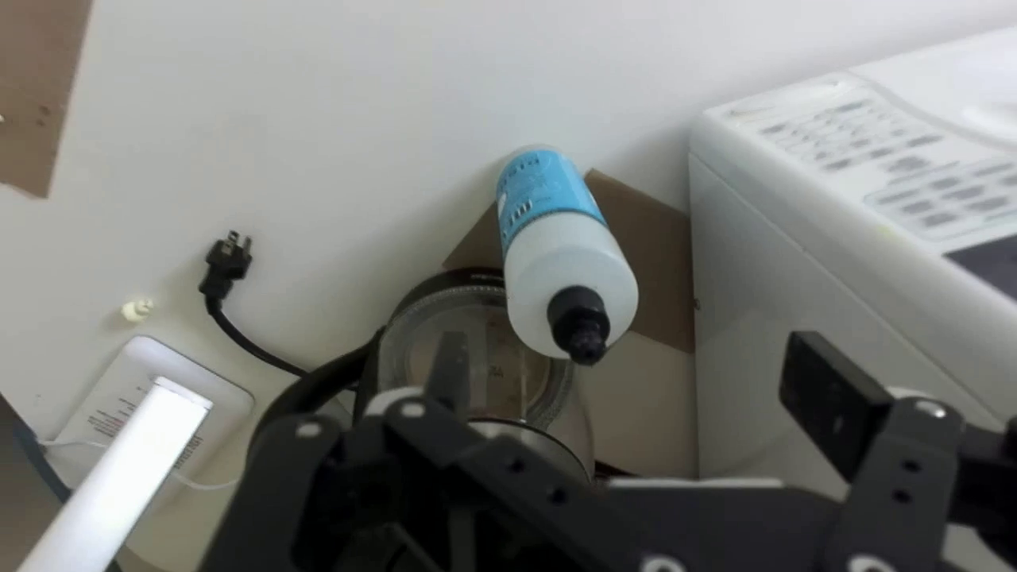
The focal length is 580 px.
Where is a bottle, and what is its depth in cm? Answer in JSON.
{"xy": [561, 247], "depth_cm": 25.5}
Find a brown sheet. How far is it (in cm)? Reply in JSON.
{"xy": [643, 255], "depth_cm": 45.5}
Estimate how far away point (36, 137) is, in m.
0.386
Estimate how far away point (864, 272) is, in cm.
22.1
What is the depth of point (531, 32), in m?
0.373
